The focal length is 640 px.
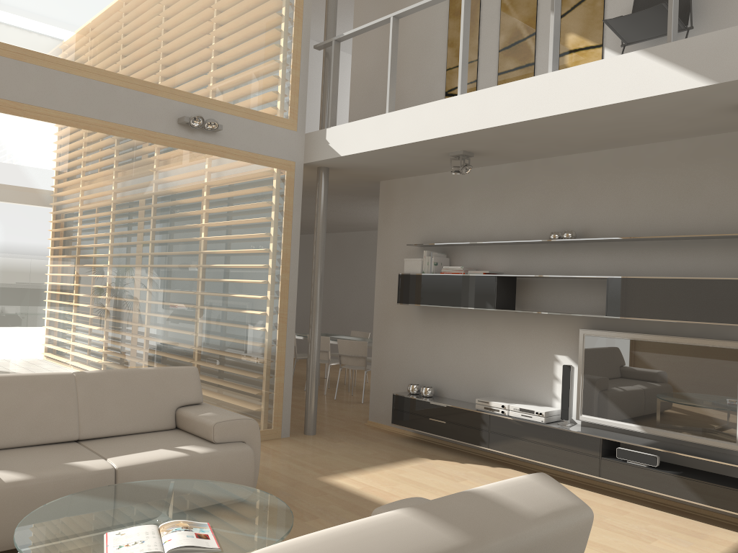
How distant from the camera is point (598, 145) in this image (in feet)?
16.5

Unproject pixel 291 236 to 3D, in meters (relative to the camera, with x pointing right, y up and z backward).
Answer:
(-0.76, 0.39, -6.25)

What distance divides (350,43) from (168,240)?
237 inches

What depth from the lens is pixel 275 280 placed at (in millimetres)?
6134

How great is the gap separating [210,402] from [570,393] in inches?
121

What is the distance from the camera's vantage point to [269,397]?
6108mm

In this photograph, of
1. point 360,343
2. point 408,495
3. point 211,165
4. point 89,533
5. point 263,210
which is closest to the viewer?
point 89,533

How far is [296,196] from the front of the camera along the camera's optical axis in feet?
20.6

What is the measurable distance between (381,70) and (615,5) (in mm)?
2743

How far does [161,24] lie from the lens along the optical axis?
210 inches

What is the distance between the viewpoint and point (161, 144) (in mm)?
5342

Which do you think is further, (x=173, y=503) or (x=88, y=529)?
(x=173, y=503)

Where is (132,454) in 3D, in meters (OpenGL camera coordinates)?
(-1.40, -1.06, -3.78)

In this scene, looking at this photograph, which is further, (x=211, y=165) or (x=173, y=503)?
(x=211, y=165)

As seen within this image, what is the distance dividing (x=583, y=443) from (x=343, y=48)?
7714 millimetres

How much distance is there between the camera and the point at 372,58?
733 centimetres

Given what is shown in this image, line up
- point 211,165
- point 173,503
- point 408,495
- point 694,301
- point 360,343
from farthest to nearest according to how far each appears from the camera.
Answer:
point 360,343 > point 211,165 > point 408,495 > point 694,301 > point 173,503

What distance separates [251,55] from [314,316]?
8.40 ft

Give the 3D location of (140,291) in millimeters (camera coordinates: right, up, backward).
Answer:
(-1874, -127, -5235)

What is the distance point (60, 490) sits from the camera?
335 centimetres

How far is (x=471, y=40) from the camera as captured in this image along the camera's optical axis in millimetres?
6254

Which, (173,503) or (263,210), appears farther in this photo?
(263,210)

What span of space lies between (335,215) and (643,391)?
21.7ft
